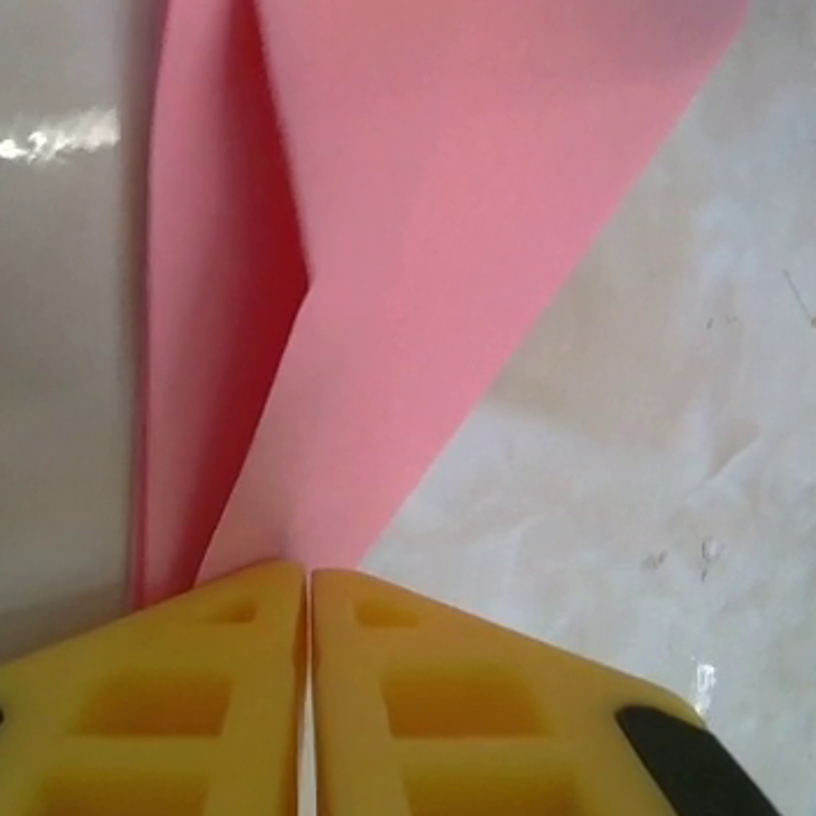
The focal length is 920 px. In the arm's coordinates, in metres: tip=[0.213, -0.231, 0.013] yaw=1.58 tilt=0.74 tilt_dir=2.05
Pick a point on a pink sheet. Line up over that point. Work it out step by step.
Pink sheet: at (489, 38)
Spot straight below the gripper: (283, 595)
Gap right in the image ≈ 0.027 m
Gap up in the image ≈ 0.060 m
Image right, in the arm's axes = (cos(yaw), sin(yaw)) = (cos(1.58), sin(1.58)) = (-0.009, 1.000)
Image up, in the arm's axes = (-sin(yaw), cos(yaw)) = (-1.000, -0.009)
Move = gap right · image right + gap up · image up = 0.027 · (-0.009, 1.000) + 0.060 · (-1.000, -0.009) = (-0.060, 0.026) m
New position = tip + move = (0.213, -0.231) + (-0.060, 0.026) = (0.153, -0.205) m
Distance to move = √((-0.060)² + 0.026²) = 0.065 m
Already lined up (within 0.02 m)? 0.065 ≥ 0.02, so no
